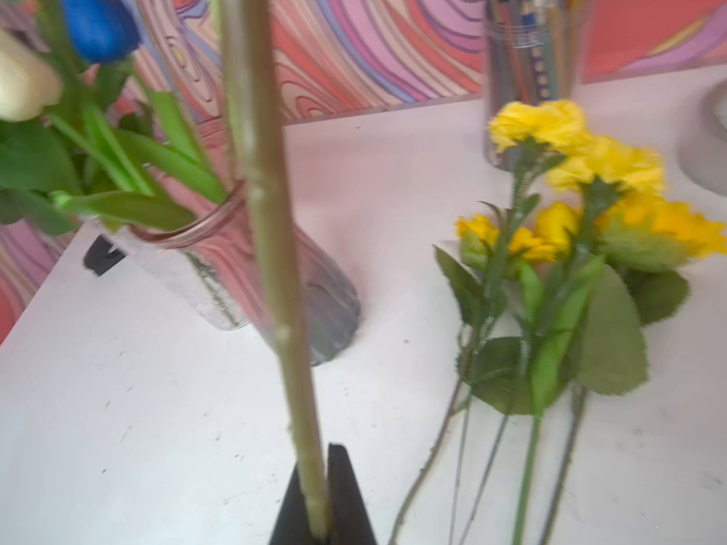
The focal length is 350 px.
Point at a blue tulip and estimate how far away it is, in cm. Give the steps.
Pixel: (101, 24)
Edges: (68, 30), (121, 2)
Apparent span = sqrt((121 - 68)^2 + (30 - 2)^2) = 60 px
Real span ≈ 3.5 cm
Depth = focal length * real span / apparent span = 350 * 3.5 / 60 = 20.4 cm
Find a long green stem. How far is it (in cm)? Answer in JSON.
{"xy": [537, 419], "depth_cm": 26.2}
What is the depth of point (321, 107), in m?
0.61
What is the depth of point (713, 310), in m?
0.27
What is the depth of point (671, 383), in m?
0.26
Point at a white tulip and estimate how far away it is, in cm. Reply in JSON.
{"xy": [10, 83], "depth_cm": 17.8}
